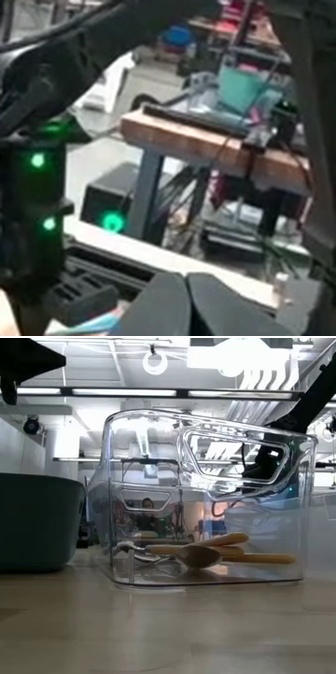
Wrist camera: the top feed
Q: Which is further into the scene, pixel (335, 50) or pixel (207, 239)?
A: pixel (207, 239)
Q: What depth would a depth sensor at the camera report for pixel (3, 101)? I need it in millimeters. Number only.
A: 532
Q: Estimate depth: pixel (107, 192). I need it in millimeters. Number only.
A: 2386
